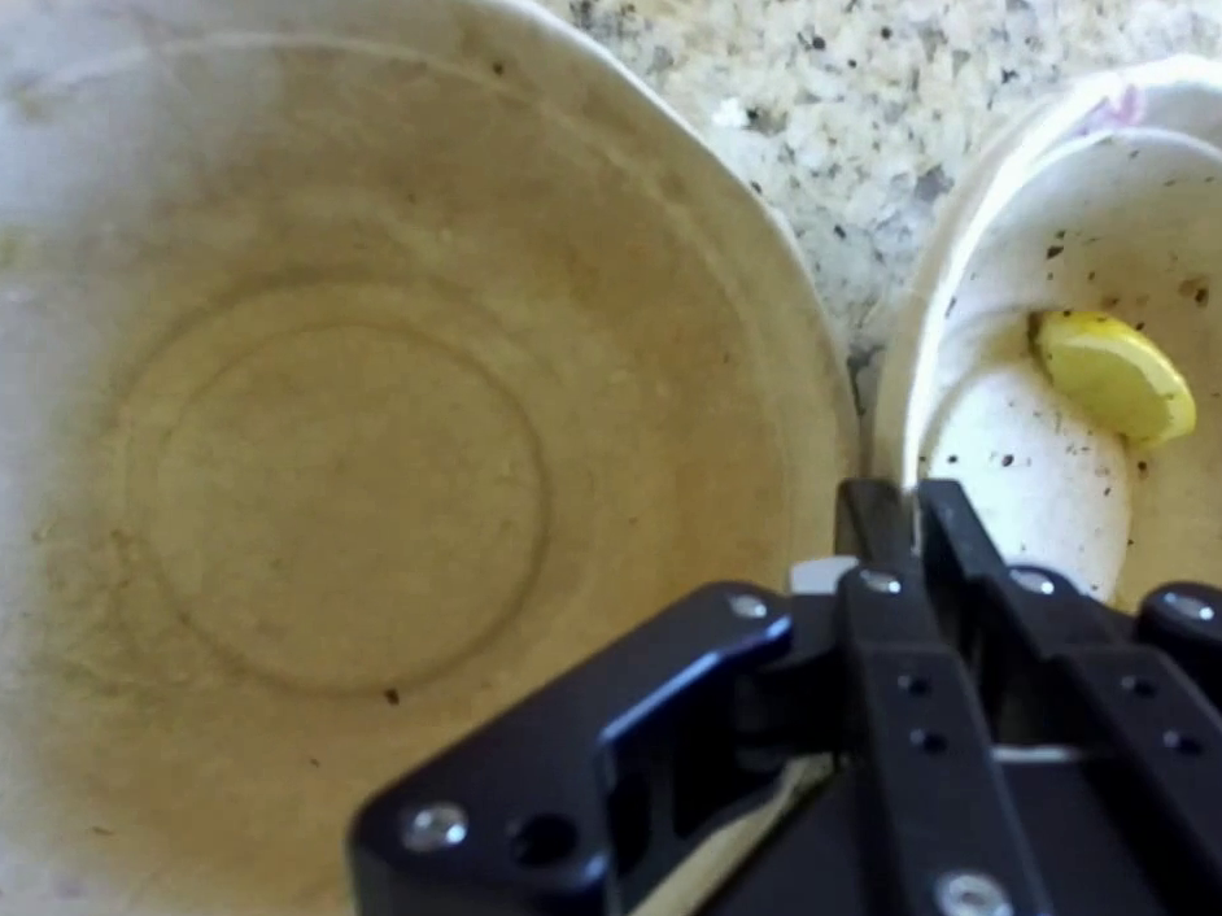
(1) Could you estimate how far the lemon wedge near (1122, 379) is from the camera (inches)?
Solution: 10.0
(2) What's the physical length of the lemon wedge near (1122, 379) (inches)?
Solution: 2.1
